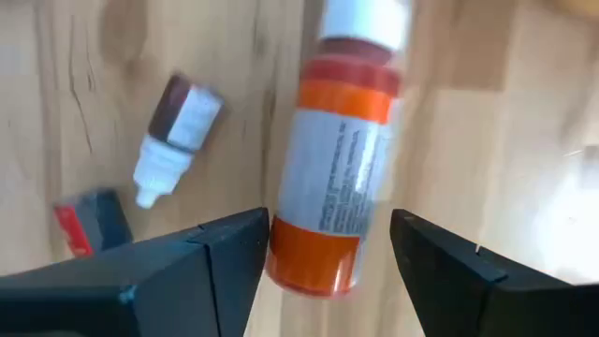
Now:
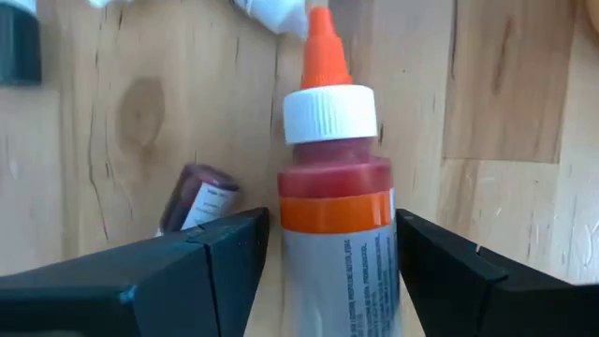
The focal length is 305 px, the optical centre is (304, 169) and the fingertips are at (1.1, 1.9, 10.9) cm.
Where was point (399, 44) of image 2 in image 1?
out of view
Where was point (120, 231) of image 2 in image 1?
[104, 144]
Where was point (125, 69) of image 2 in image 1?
out of view
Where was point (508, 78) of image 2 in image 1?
[467, 12]
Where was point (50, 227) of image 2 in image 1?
[29, 139]
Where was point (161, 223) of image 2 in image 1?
[149, 129]
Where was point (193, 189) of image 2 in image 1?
[182, 92]
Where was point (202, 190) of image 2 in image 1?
[191, 93]
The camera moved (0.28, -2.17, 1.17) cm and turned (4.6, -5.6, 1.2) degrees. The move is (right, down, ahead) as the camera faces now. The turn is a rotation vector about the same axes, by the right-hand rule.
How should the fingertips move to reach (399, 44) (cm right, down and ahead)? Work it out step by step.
Match in image 1: out of view, so can't triangulate
Depth by eye ≈ 10.8 cm
Right of the camera = (x - centre x) * depth / focal length = (399 - 304) * 10.8 / 305 = 3.4 cm
Down from the camera = (y - centre y) * depth / focal length = (44 - 169) * 10.8 / 305 = -4.4 cm
Offset = (right, down, depth) - fingertips = (3.4, -4.4, 10.8) - (1.1, 1.9, 10.9) = (2.3, -6.3, -0.1) cm
Between the fingers? no
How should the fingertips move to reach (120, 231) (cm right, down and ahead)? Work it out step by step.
Match in image 1: (104, 144)
Lens distortion: small
Without the rotation = (104, 144) rotated by (-4.6, 5.6, -1.2) degrees = (144, 173)
Parallax in y = 173 - 231 = -58 px
Pixels from centre = 173 - 169 = 4 px
Depth = (focal length * move down - pixels from centre * move ahead) / parallax = (305 * (-2.17) - 4 * 1.17) / (-58) = (-661.85 - 4.68) / (-58) = -666.53 / (-58) = 11.5 cm
Right of the camera = (x - centre x) * depth / focal length = (120 - 304) * 11.5 / 305 = -6.9 cm
Down from the camera = (y - centre y) * depth / focal length = (231 - 169) * 11.5 / 305 = 2.3 cm
Offset = (right, down, depth) - fingertips = (-6.9, 2.3, 11.5) - (1.1, 1.9, 10.9) = (-8.0, 0.4, 0.6) cm
Between the fingers? no
